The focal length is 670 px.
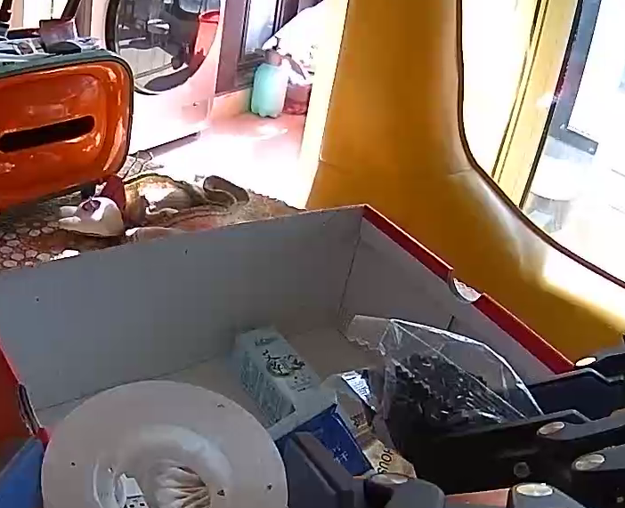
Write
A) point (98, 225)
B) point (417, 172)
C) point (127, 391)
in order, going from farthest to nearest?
point (417, 172) → point (98, 225) → point (127, 391)

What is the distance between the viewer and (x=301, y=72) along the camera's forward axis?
2.600 m

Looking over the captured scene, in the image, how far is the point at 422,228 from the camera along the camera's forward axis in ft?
2.592

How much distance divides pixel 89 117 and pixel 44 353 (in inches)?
11.55

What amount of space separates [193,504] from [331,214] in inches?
12.97

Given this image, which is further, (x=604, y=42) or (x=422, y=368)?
(x=604, y=42)

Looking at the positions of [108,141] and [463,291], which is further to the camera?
[108,141]

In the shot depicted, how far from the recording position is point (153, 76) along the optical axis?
6.454 ft

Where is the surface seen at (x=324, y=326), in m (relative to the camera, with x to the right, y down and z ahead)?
(0.010, 0.055, 0.514)

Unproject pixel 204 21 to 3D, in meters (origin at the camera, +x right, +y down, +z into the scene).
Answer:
(-0.324, -0.752, 2.044)

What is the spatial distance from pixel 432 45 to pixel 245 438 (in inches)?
26.70

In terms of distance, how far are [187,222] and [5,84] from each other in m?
0.192

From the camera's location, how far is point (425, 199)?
78.5 centimetres

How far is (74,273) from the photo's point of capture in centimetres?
34.9

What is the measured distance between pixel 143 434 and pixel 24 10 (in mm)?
1544

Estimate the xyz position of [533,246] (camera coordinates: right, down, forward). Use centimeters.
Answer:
(27.6, -1.1, 79.6)

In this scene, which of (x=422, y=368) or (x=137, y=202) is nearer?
(x=422, y=368)

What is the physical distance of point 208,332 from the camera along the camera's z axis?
437mm

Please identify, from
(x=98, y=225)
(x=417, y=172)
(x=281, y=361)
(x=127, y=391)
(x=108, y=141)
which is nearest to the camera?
(x=127, y=391)

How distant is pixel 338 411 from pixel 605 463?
0.759 ft

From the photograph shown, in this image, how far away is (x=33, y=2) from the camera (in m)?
1.422

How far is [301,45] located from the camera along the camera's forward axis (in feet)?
8.541

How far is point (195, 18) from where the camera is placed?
6.641 feet
